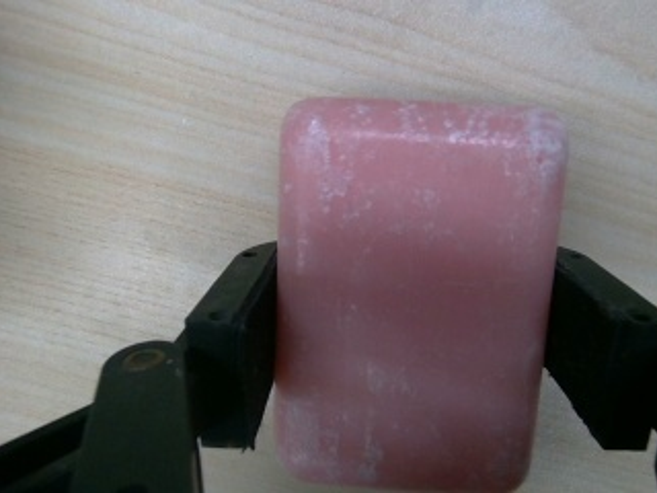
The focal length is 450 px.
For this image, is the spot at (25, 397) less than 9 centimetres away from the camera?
No.
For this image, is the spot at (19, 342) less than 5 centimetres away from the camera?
No.
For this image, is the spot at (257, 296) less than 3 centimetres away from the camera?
No.
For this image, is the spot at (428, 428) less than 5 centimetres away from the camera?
No.
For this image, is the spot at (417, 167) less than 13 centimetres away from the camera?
Yes.
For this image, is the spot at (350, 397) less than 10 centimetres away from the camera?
Yes.
